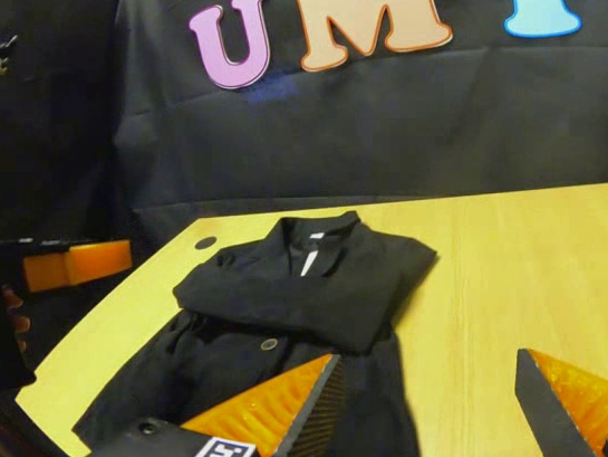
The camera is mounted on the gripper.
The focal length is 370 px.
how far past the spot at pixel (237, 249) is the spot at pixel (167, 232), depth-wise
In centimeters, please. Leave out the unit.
64.0
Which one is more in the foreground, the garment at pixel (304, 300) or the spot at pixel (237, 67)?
garment at pixel (304, 300)
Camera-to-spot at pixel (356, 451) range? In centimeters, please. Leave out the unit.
23.8
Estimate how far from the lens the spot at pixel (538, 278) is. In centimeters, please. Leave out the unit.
35.6
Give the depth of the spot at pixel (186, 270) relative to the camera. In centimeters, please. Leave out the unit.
69.9
